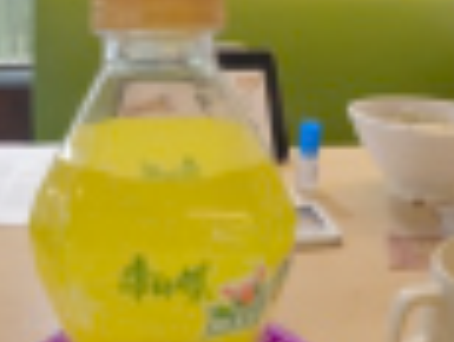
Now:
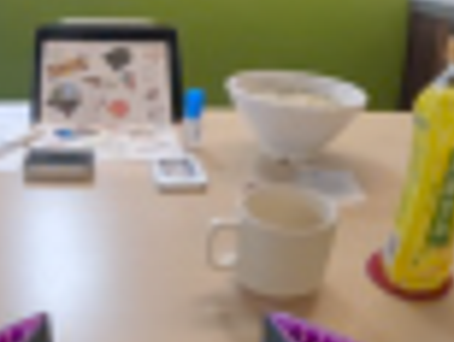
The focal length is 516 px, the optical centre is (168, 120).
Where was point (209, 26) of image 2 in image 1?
[293, 56]
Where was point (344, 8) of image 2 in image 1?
[432, 35]
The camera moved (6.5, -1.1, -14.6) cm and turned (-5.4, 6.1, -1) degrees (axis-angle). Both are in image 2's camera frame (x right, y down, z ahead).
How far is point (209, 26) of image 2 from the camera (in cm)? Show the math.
Match in image 1: (293, 56)
Lens distortion: small
With the camera's turn undone = (293, 56) rotated by (5.4, -6.1, 1) degrees = (239, 9)
Parallax in x = 239 - 209 = 30 px
Pixels from centre = 239 - 168 = 71 px
Depth = (focal length · move right - pixels from centre · move ahead) / parallax = (516 · 6.5 - 71 · (-14.6)) / 30 = (3354 - (-1036.6)) / 30 = 4390.6 / 30 = 146.4 cm
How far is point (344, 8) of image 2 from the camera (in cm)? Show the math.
Match in image 1: (432, 35)
Lens distortion: too large to triangulate
Depth by eye ≈ 149.0 cm
